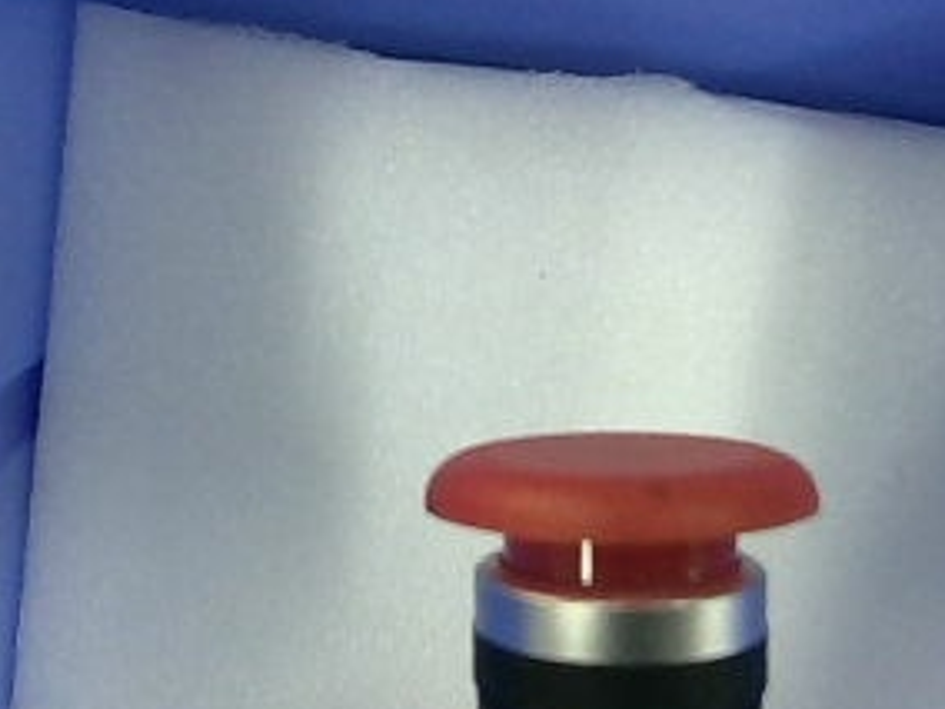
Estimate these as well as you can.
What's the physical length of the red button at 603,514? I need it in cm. 3.9 cm.
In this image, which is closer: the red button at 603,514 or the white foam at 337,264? The red button.
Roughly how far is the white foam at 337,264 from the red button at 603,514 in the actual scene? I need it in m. 0.086 m.
